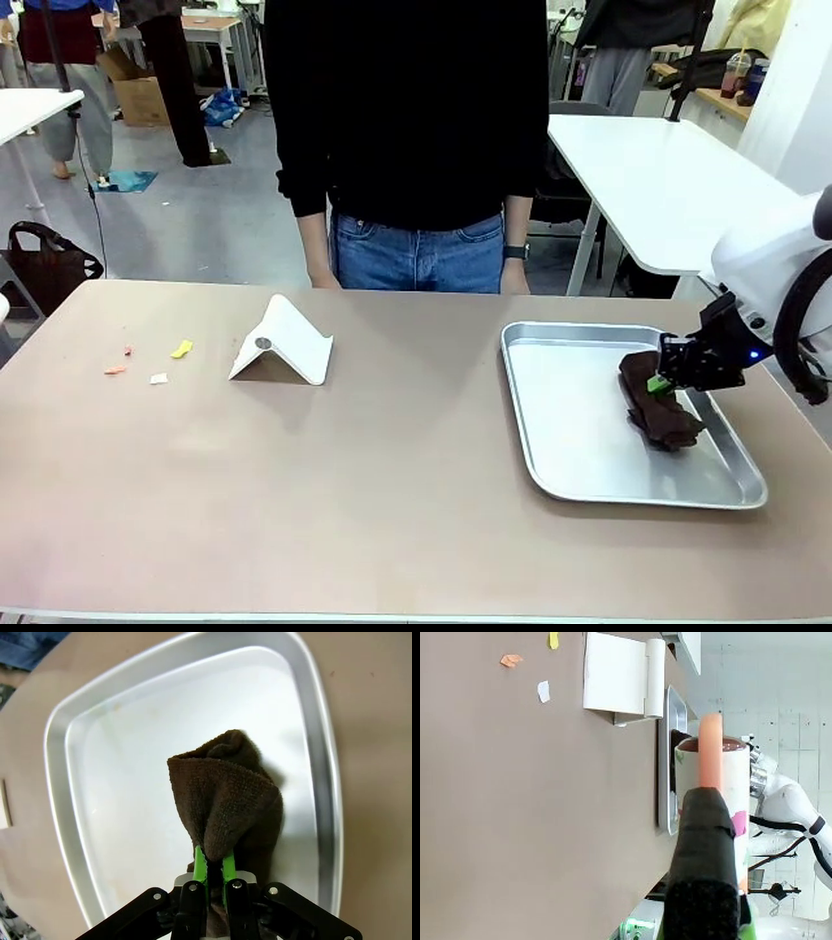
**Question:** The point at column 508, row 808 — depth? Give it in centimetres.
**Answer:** 35.4 cm.

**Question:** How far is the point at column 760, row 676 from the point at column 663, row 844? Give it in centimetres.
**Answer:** 348.8 cm.

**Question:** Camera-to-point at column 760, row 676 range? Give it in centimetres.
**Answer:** 400.3 cm.

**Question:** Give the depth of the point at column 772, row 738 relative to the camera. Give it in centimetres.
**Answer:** 393.6 cm.

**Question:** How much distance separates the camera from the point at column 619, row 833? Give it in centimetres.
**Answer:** 67.3 cm.

